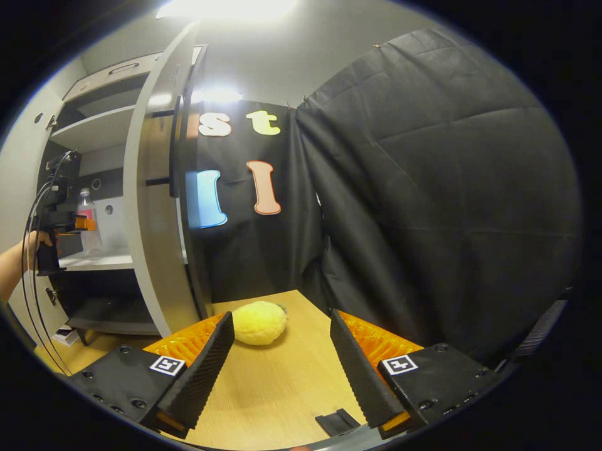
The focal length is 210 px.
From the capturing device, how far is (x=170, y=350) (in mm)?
71

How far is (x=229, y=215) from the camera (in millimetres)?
820

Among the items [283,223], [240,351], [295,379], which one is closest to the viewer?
[295,379]

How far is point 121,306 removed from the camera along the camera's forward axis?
40.1 centimetres

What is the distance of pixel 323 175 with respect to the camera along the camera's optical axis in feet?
3.49

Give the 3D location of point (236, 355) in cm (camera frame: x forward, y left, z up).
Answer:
(42.6, 17.1, -41.4)

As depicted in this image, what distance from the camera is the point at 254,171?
3.049 ft

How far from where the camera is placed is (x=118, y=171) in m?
0.51

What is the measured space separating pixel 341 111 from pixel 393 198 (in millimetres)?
587

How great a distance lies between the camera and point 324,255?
1.10 metres

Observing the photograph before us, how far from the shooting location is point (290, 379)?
351 mm

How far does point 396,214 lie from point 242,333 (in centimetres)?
68.8

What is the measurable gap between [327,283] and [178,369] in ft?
3.39

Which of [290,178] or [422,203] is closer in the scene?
[422,203]

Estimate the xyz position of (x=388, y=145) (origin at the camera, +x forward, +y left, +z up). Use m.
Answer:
(0.669, -0.346, 0.350)

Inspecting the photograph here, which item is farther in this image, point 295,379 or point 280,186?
point 280,186

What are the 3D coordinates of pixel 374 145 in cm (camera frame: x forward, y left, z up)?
(72.7, -31.1, 37.5)

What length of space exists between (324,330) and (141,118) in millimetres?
753

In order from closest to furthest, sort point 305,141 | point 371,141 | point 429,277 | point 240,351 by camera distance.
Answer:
1. point 240,351
2. point 429,277
3. point 371,141
4. point 305,141

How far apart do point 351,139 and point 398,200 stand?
404 mm

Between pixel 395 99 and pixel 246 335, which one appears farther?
pixel 395 99

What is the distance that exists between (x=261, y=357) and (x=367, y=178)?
2.757 ft

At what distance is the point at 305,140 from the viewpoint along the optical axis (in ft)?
3.91
